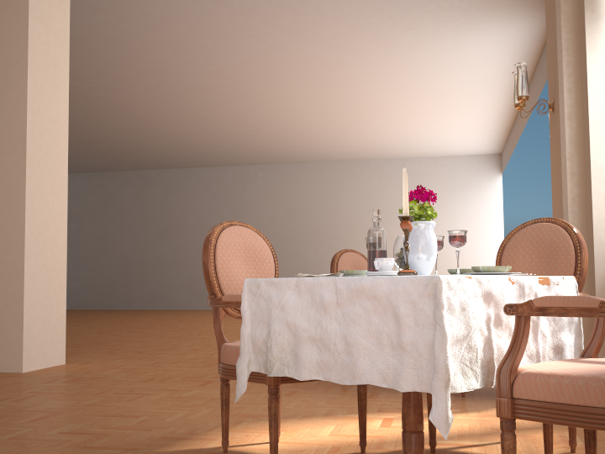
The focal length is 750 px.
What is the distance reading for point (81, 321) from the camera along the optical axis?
46.0 feet

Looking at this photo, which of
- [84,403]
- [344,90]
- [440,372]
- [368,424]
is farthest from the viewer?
[344,90]

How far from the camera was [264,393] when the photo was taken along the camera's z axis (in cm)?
451

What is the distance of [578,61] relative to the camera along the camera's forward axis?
524cm

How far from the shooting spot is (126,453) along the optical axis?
2.89 m

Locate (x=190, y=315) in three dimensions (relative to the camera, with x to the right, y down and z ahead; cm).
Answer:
(-252, 199, 1660)

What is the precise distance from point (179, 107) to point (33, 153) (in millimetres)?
8188

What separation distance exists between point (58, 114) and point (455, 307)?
5094 millimetres

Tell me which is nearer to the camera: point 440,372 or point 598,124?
point 440,372

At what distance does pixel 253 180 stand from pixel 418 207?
18.4 meters

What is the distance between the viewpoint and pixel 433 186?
19663mm

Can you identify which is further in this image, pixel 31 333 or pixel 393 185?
pixel 393 185

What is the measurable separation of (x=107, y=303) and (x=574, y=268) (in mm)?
19489

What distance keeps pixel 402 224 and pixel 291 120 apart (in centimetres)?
1318

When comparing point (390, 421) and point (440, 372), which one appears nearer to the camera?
point (440, 372)

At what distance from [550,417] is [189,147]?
1656 centimetres

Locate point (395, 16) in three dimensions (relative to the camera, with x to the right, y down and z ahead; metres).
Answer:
(1.16, -2.63, 9.39)

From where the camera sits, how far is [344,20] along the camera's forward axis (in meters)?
9.50

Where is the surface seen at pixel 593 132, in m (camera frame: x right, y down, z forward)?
(1.92, -0.62, 5.02)

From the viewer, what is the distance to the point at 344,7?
356 inches

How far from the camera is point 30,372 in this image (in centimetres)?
562

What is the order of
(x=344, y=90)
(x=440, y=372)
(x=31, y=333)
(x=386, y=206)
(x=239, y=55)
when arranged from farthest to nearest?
(x=386, y=206) > (x=344, y=90) > (x=239, y=55) > (x=31, y=333) > (x=440, y=372)

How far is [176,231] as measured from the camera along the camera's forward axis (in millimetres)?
20946
